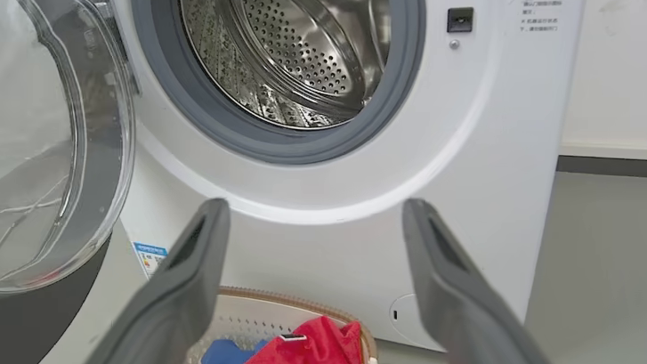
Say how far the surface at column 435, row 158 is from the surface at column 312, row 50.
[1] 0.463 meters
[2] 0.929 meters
1
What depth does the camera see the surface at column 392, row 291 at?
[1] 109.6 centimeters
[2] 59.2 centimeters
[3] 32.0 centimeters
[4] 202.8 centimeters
2
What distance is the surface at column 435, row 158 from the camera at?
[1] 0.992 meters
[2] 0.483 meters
2
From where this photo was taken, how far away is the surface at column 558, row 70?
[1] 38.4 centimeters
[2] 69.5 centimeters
1
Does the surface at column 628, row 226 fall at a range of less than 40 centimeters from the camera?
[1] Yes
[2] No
2
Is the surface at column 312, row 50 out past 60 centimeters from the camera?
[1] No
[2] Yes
2
